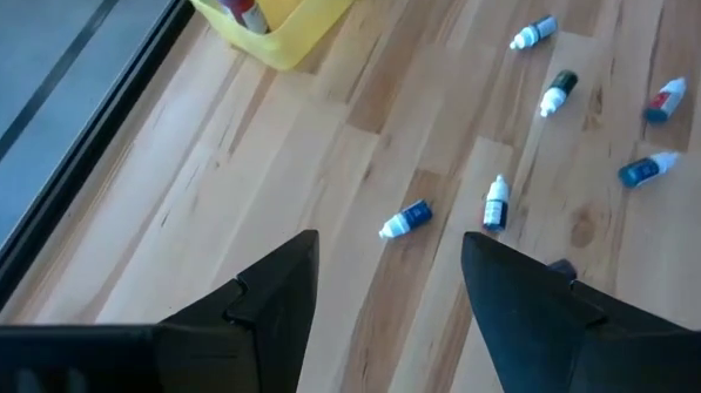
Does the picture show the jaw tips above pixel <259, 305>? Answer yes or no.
Yes.

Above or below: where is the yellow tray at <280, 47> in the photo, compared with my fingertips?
In the photo, the yellow tray at <280, 47> is above the fingertips.

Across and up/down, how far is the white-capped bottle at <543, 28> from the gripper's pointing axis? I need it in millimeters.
To center the white-capped bottle at <543, 28> on the tool axis, the gripper moves 171 millimeters right and 74 millimeters up.

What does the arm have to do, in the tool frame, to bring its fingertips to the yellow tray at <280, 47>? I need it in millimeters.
Using the gripper's own axes, the move from the fingertips to the yellow tray at <280, 47> is 93 millimeters left, 56 millimeters up and 305 millimeters forward.

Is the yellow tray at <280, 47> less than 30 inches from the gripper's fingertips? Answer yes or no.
yes

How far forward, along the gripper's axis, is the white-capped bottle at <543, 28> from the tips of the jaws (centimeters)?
The white-capped bottle at <543, 28> is 31.6 centimeters ahead.

